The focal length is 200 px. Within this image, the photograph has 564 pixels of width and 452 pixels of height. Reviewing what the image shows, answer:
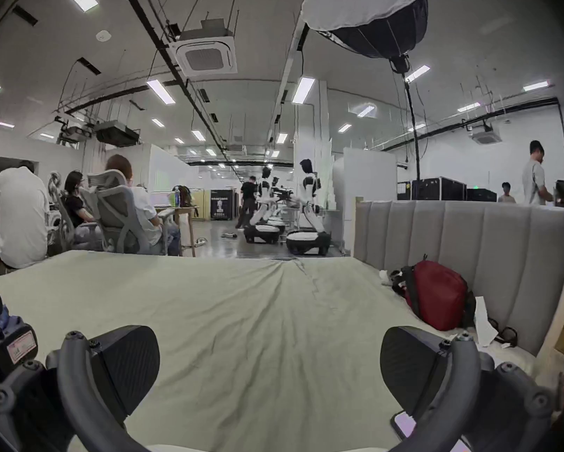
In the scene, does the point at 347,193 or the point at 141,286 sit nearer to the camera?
the point at 141,286

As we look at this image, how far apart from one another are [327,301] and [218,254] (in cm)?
270.8

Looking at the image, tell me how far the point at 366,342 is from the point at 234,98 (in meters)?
7.469

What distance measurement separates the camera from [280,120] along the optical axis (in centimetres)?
662.8

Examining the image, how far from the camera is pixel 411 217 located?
0.715 m

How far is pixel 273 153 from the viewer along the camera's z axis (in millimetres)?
7338

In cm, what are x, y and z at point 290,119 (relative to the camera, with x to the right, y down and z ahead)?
(33.5, -380.0, 651.6)

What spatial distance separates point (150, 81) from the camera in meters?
2.801

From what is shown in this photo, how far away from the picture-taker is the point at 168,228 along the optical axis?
1553 millimetres

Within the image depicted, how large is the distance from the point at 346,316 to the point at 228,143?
8.075 m

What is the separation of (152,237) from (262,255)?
1.983 m

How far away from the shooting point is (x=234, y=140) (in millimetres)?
7345

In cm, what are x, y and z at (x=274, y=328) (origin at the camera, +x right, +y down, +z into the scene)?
(-1.7, 26.1, 46.8)

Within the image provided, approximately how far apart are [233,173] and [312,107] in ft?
12.539

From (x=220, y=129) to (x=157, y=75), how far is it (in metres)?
3.825

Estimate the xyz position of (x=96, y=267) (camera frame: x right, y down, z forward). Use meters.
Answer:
(-0.920, 0.204, 0.691)

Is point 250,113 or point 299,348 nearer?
point 299,348

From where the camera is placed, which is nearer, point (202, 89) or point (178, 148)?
point (202, 89)

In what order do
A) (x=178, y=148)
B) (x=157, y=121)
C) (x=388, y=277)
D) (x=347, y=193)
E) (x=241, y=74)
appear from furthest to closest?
(x=178, y=148) > (x=157, y=121) > (x=241, y=74) > (x=347, y=193) > (x=388, y=277)

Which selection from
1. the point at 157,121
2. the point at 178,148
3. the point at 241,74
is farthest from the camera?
the point at 178,148

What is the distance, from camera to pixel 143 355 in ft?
0.215

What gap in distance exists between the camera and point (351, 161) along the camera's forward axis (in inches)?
121.29

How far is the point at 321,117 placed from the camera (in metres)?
5.787
